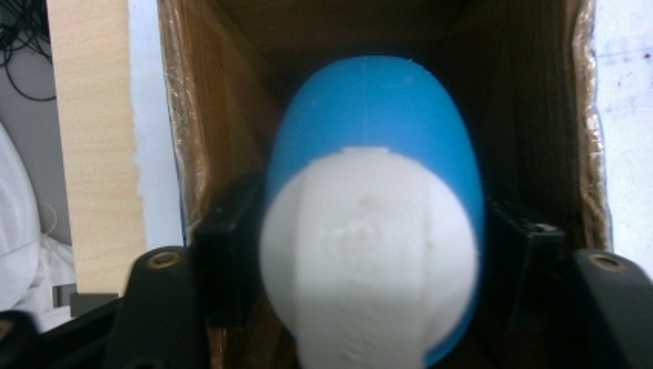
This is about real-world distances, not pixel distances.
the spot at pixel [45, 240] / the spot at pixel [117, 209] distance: 0.974 m
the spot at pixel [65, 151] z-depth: 0.288 m
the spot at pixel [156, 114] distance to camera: 0.265 m
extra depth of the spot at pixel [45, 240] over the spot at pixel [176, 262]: 0.915 m
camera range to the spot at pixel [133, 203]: 0.277 m
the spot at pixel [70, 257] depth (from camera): 0.985 m
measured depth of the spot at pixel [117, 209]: 0.280 m
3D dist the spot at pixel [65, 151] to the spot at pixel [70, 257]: 0.913 m
